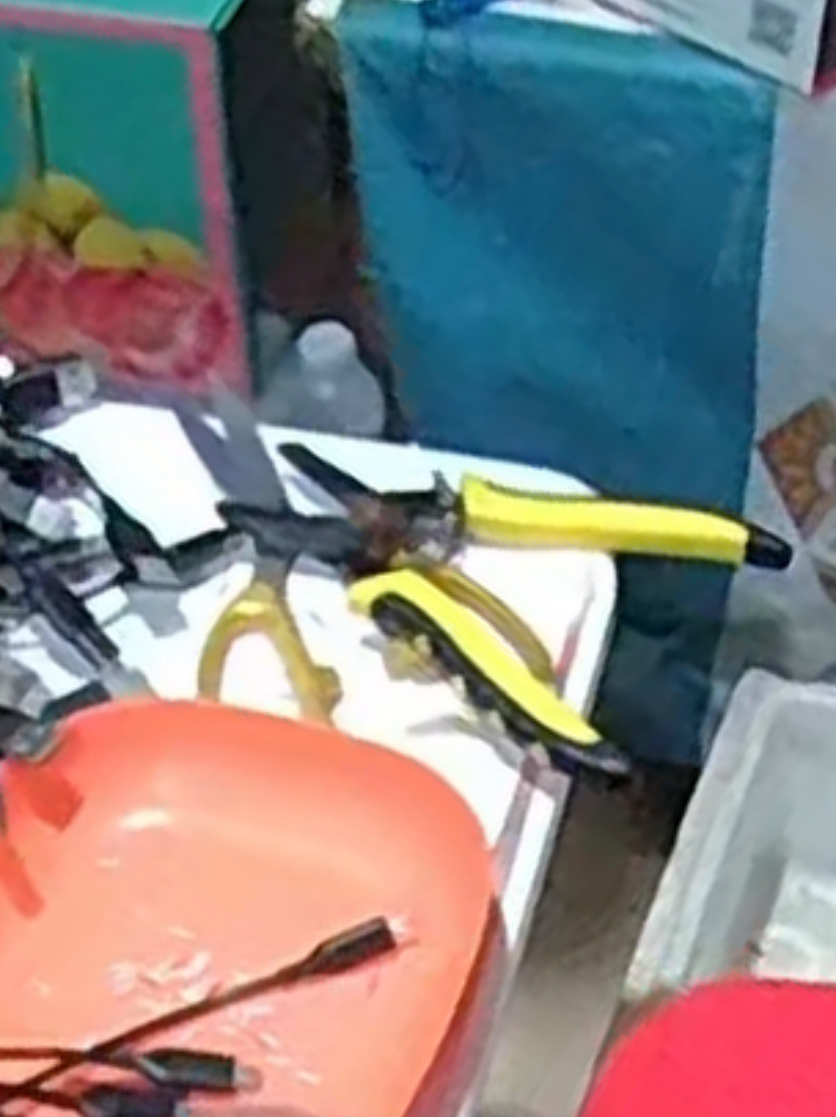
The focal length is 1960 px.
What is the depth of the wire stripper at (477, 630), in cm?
58.7
